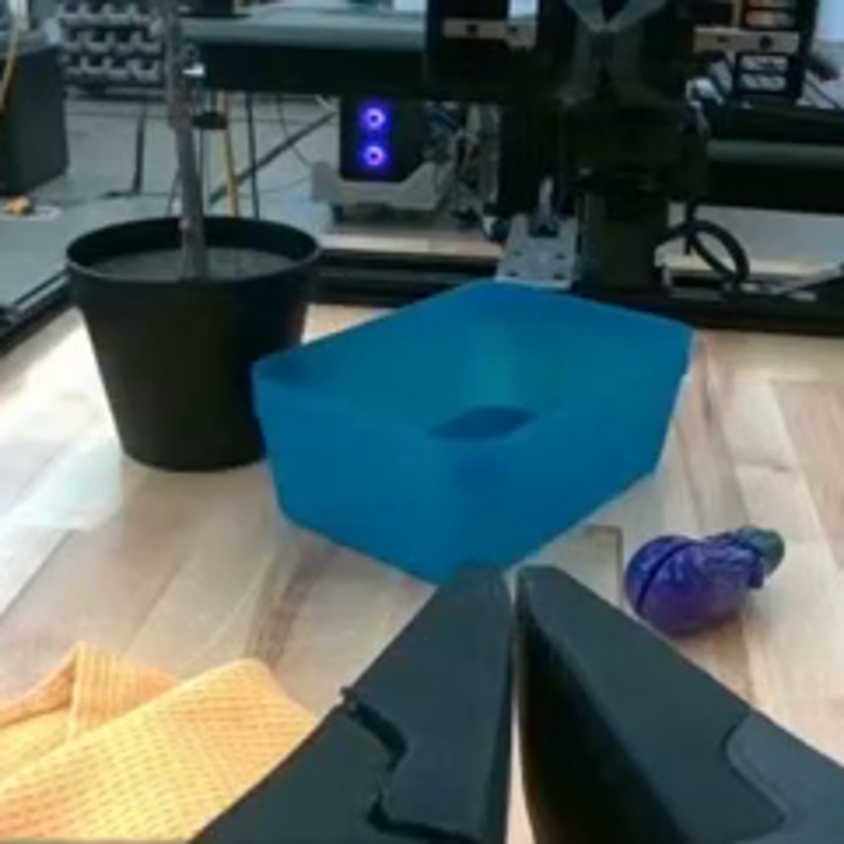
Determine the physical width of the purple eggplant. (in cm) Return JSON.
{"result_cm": 3.4}
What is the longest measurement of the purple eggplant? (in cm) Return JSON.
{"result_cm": 5.9}
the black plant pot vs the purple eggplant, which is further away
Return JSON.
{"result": "black plant pot"}
